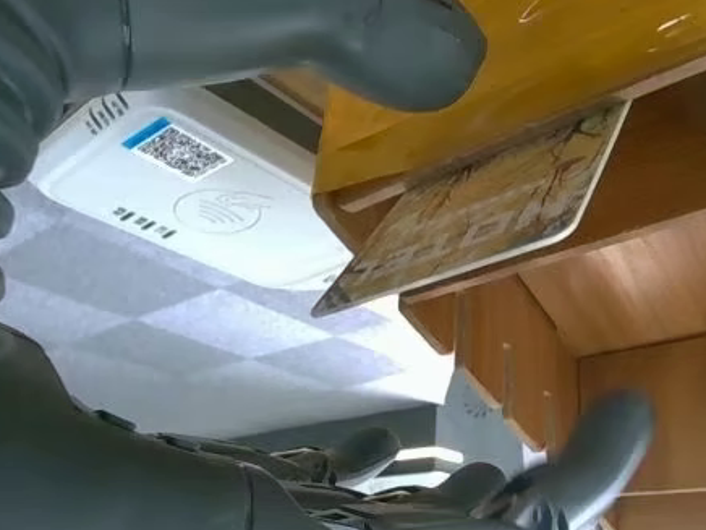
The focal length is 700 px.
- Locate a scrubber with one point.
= scrubber not found
